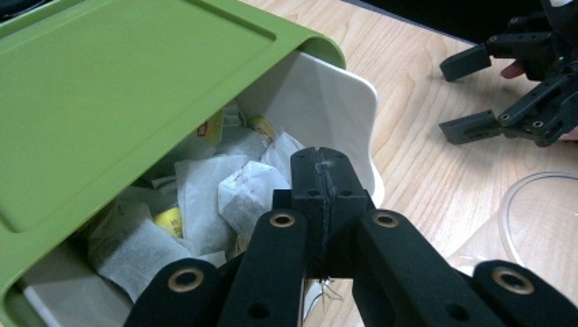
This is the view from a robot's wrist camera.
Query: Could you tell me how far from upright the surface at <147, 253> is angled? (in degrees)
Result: approx. 69 deg
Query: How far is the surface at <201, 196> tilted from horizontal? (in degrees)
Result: approx. 54 deg
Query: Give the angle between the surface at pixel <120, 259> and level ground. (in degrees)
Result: approx. 7 deg
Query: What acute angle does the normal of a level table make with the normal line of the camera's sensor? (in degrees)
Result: approx. 34 deg
